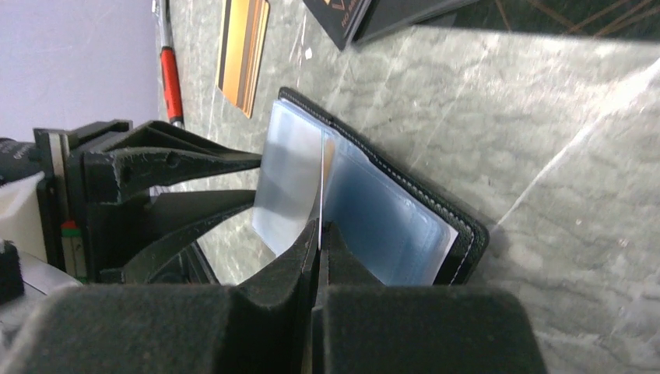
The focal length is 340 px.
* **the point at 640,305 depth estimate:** 8 cm
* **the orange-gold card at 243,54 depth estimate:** 25 cm
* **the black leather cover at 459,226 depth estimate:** 12 cm
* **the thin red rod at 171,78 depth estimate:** 46 cm
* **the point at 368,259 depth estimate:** 15 cm
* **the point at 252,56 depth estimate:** 25 cm
